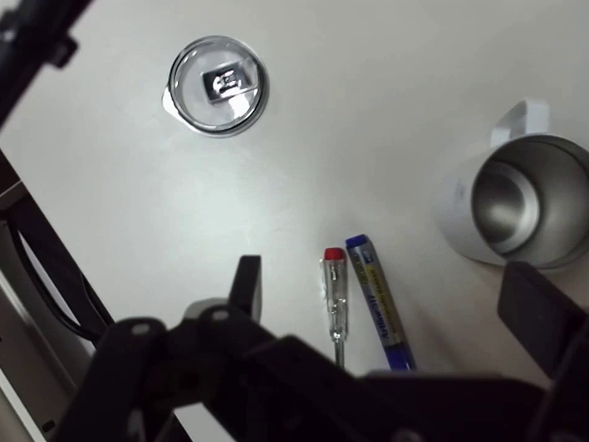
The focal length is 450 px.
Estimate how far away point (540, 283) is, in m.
0.139
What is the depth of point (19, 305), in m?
0.492
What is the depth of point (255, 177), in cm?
38.3
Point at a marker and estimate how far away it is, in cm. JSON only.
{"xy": [378, 294], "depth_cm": 35.7}
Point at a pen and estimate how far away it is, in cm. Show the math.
Pixel: (335, 294)
Endpoints: (331, 247), (344, 358)
Span in pixels = sqrt((344 - 331)**2 + (358 - 247)**2) = 112 px
Actual span ~ 9.4 cm
Depth = focal length * actual span / span in pixels = 450 * 9.4 / 112 = 37.8 cm
